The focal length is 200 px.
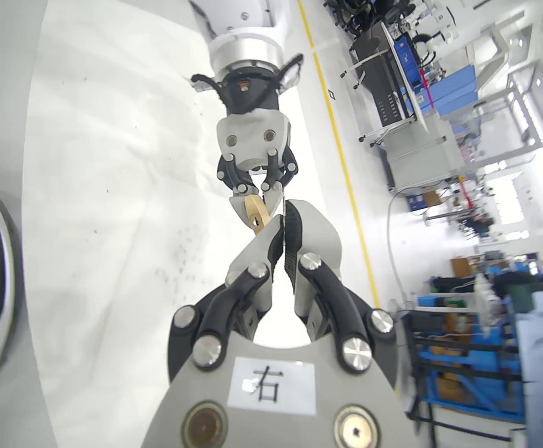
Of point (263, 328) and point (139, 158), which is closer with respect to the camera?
point (139, 158)

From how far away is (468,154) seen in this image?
2.553 meters

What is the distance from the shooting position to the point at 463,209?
14.563 ft

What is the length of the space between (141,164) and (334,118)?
2634mm

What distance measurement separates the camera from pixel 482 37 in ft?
15.119

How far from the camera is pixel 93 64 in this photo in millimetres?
307

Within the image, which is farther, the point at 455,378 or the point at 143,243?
the point at 455,378

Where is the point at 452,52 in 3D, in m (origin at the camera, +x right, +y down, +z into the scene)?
(4.864, -4.438, 5.123)

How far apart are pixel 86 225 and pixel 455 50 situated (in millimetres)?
8371

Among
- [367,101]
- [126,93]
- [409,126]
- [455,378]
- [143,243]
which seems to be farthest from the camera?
[367,101]

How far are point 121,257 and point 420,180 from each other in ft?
11.385

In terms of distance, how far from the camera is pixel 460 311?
2.229 metres

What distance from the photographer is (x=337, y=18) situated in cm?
375.4

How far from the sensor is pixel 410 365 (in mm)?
2188

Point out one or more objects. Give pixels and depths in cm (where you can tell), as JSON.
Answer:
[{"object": "key", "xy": [282, 205]}, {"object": "brass lock", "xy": [256, 214], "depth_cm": 18.9}]

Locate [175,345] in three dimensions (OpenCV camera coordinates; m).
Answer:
(-0.035, 0.047, 0.068)

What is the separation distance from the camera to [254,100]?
7.51 inches

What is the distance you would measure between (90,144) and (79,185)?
6.7cm
